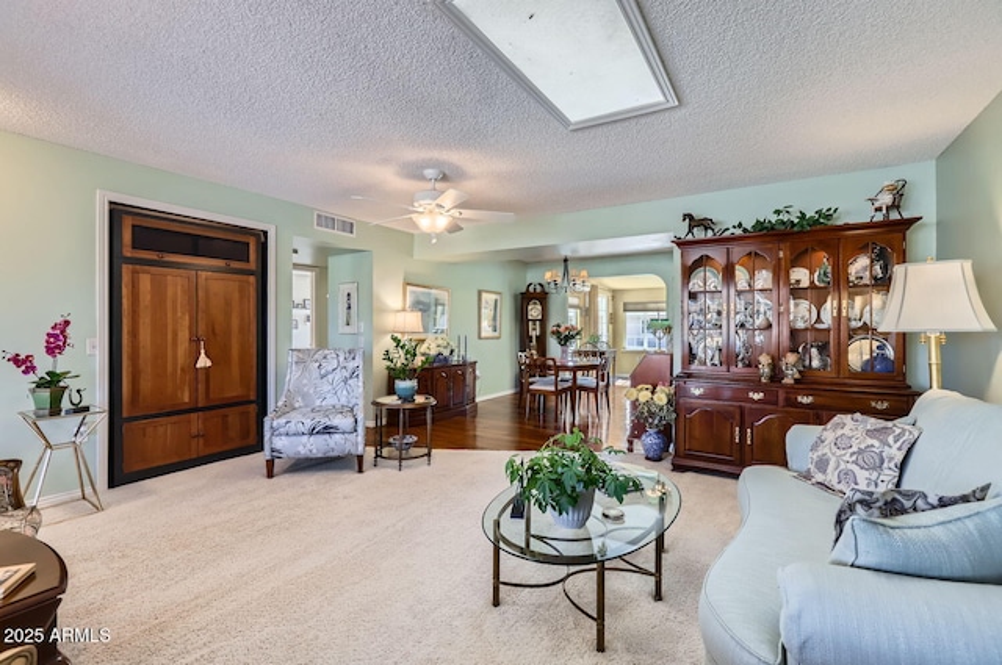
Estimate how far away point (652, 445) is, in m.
4.348
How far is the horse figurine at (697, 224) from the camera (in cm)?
427.7
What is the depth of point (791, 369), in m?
3.705
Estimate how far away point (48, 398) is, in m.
2.998
